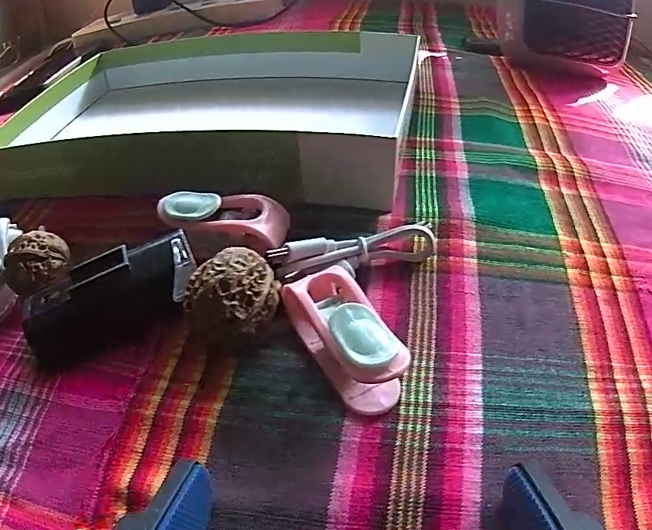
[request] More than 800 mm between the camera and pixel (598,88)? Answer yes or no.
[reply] no
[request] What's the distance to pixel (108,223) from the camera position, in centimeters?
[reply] 20.6 cm
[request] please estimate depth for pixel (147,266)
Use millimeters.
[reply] 151 mm
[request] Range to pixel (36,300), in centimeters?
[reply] 14.7 cm
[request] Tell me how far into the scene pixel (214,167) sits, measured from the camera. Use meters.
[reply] 0.198 m
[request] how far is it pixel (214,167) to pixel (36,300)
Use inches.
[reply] 3.6 in
